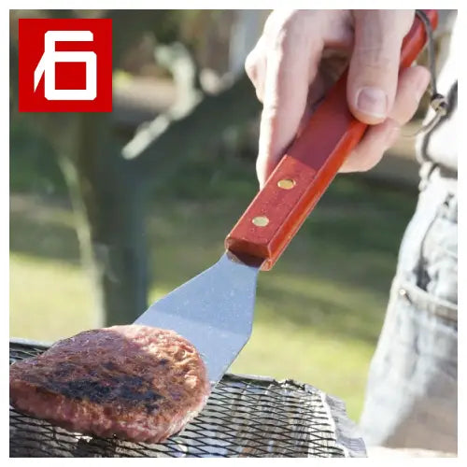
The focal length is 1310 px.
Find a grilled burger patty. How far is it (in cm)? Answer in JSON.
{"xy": [114, 383], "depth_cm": 75.6}
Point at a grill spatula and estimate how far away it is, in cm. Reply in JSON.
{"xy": [267, 229], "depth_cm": 82.0}
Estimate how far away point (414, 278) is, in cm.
102.1
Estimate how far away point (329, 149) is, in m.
0.86
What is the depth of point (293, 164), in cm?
85.1
